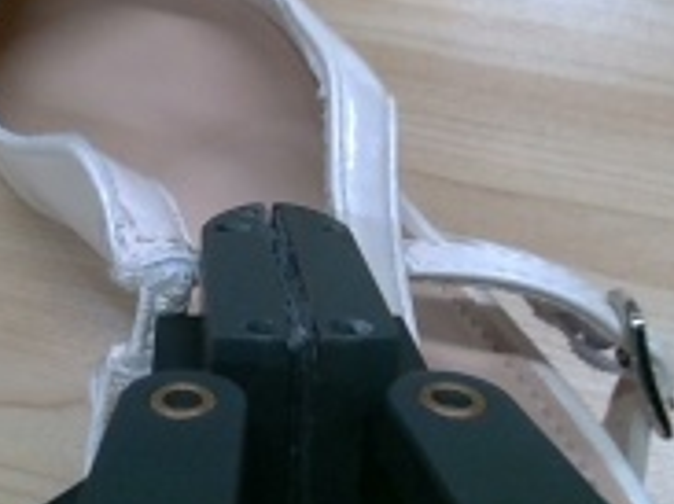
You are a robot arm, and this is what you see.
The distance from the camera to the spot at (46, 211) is 0.17 metres.
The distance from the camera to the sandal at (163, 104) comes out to 0.19 metres.
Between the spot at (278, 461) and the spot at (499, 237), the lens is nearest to the spot at (278, 461).
